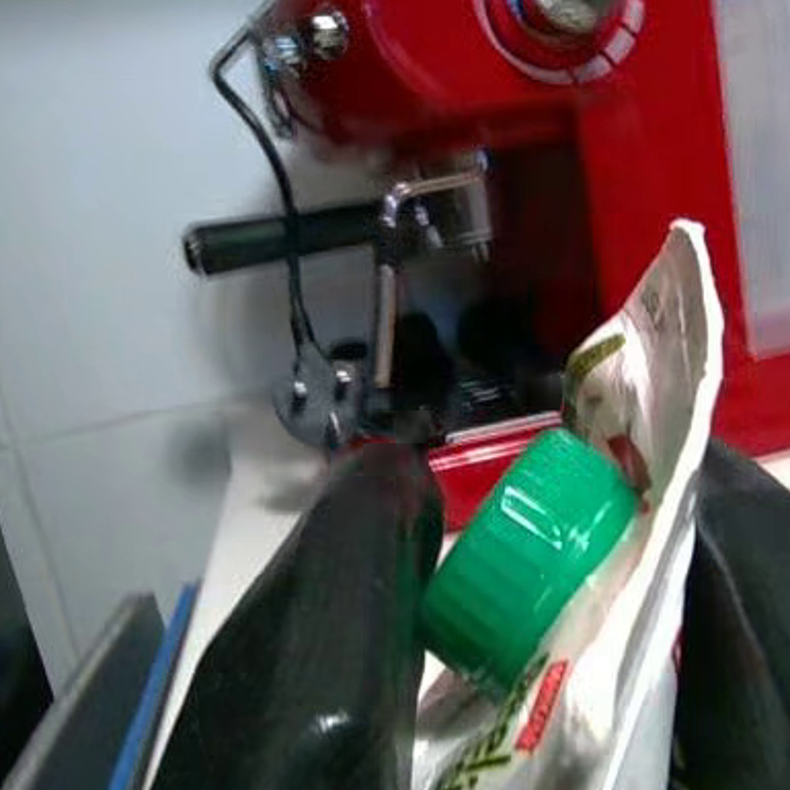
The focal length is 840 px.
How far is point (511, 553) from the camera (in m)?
0.077
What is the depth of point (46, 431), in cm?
52.8
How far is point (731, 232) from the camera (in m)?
0.387
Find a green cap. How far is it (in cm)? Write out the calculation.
Position in the image: (559, 509)
Opposite edges: (448, 665), (599, 453)
Span in pixels = sqrt((599 - 448)^2 + (665 - 453)^2) = 260 px
True span ≈ 2.5 cm
Distance from the camera = focal length * true span / span in pixels = 840 * 2.5 / 260 = 8.1 cm
